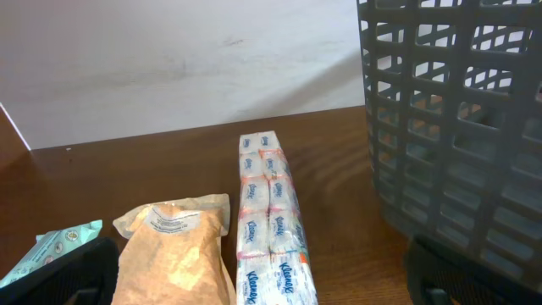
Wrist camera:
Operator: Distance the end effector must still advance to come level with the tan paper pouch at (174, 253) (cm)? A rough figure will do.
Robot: 15
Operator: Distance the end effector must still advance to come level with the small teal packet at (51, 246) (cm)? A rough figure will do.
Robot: 15
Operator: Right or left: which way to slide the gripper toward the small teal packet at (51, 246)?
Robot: left
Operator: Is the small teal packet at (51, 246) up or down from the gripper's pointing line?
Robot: down
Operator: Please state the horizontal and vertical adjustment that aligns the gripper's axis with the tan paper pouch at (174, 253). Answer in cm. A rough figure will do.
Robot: left: 10, then down: 15
